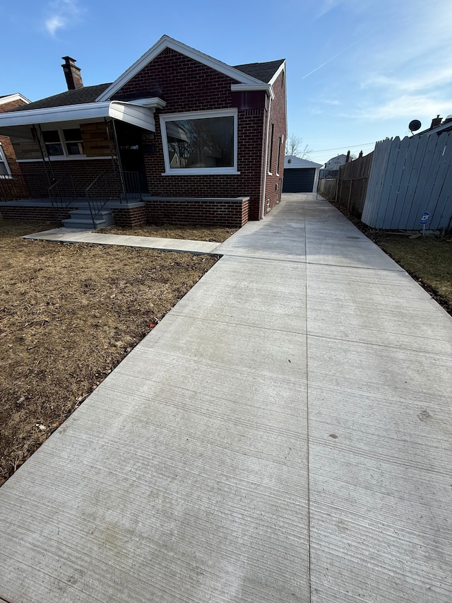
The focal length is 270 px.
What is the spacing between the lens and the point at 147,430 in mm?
1827

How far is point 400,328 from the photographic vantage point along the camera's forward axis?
297cm

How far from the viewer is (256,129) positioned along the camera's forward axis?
26.2 feet

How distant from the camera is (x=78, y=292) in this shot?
12.8 feet

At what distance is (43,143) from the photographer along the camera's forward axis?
10.2m

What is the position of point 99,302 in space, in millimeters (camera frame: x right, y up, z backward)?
(-1674, -9, -3609)

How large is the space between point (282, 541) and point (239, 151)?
905 centimetres

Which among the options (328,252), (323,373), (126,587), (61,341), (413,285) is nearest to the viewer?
(126,587)

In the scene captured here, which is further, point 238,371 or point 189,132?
point 189,132

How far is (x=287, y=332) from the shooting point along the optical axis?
290 centimetres

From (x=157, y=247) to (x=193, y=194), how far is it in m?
4.11

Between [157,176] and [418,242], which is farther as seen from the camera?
[157,176]

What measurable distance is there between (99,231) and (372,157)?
8464 mm

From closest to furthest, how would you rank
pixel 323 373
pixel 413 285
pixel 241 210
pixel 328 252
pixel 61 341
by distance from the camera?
1. pixel 323 373
2. pixel 61 341
3. pixel 413 285
4. pixel 328 252
5. pixel 241 210

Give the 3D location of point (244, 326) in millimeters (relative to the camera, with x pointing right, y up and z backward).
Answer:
(207, -273, -3020)

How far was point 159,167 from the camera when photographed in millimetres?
9055

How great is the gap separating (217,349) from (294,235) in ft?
17.4

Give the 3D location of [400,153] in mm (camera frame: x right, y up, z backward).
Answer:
(4417, 3763, -6934)

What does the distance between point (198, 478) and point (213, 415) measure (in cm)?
45

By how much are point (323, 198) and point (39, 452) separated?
71.8 ft

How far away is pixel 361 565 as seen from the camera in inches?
47.4

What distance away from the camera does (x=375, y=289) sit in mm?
3922

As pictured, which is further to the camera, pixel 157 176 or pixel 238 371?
pixel 157 176
